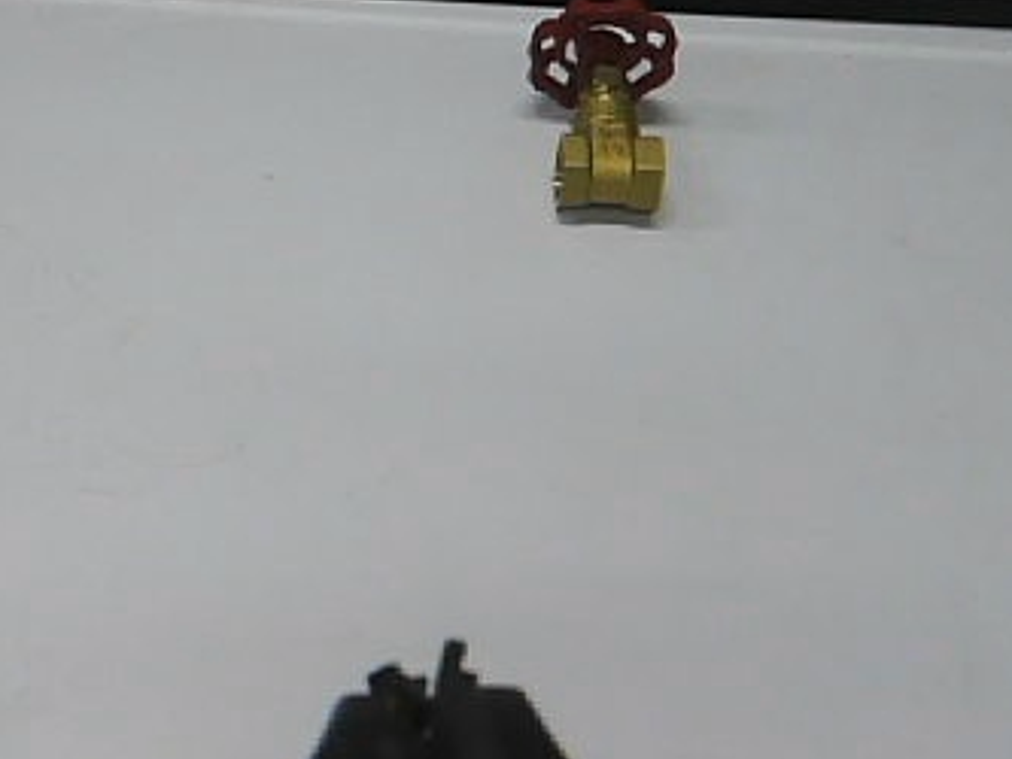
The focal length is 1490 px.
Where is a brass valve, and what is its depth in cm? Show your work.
Location: (606, 53)
Endpoints: (601, 1), (601, 204)
Size in the image = 204 - 1 = 203 px
Physical size: about 7.0 cm
Distance = focal length * physical size / size in the image = 1490 * 7.0 / 203 = 51.4 cm
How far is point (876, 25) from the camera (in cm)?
59.1
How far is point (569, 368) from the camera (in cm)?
45.2
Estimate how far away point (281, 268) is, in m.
0.475
